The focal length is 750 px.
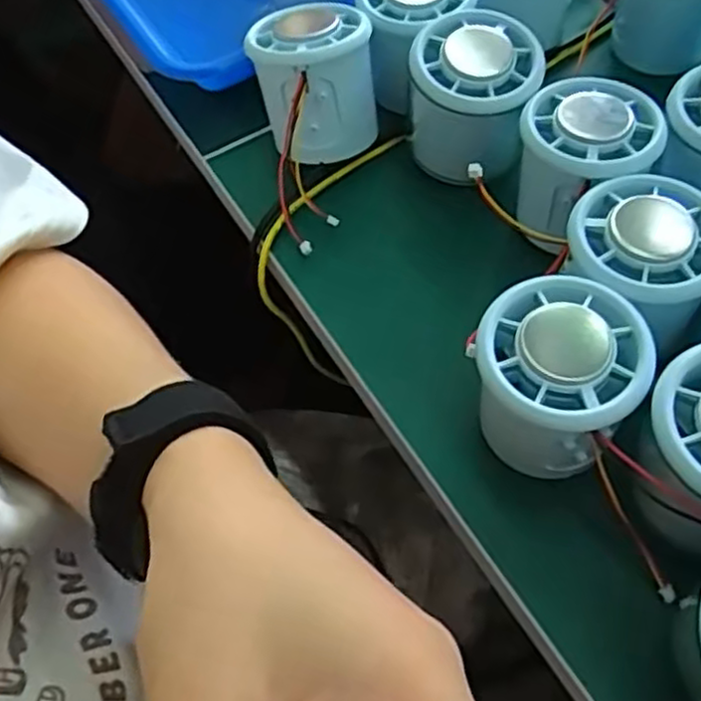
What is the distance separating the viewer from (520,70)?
0.304 m

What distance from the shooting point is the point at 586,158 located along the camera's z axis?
10.82 inches

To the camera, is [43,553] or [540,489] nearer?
[540,489]

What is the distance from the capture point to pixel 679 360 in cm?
23.0

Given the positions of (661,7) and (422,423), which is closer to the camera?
(422,423)

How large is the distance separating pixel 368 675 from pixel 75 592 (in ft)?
0.631

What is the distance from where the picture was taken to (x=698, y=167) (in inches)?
10.83

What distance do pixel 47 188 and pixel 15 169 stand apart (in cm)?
1.7

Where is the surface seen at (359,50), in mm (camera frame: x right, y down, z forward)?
(4, -132, 320)

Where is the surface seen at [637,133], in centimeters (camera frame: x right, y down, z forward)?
(11.3, -8.5, 28.1)

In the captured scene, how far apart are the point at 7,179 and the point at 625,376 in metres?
0.277

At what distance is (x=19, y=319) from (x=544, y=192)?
21.3 centimetres

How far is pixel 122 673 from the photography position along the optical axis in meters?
0.290

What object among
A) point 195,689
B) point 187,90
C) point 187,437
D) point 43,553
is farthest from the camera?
point 187,90

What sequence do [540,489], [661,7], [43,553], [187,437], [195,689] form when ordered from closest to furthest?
1. [195,689]
2. [187,437]
3. [540,489]
4. [43,553]
5. [661,7]

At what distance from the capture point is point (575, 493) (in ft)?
0.887

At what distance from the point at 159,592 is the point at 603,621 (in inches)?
5.89

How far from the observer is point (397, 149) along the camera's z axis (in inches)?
14.35

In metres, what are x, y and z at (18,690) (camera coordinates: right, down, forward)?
(-0.112, 0.115, 0.270)

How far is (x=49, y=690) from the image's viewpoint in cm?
27.4

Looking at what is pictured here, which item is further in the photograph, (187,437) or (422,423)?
(422,423)

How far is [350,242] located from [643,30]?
0.625ft

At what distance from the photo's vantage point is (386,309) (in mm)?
314
